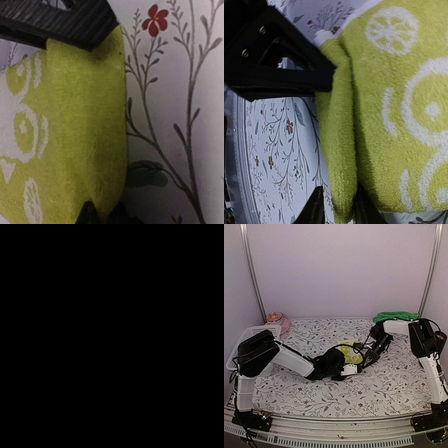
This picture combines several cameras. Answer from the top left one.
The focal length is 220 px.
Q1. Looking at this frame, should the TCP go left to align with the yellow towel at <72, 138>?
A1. Yes

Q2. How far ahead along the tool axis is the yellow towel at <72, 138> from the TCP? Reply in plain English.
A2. Counting only the direction the gripper points, the yellow towel at <72, 138> is ahead of the jaw tips by 0.4 in.

